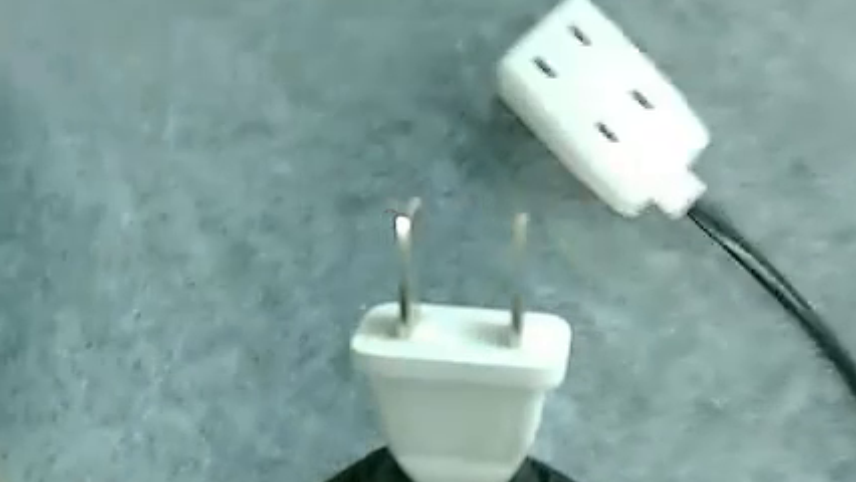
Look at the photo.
If the plug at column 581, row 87 were pushed directly toward the centre of the photo, which way would it move in the image, right or left? -> left
Would lifting the plug straight up in the picture leave it on the left side of the image? -> no
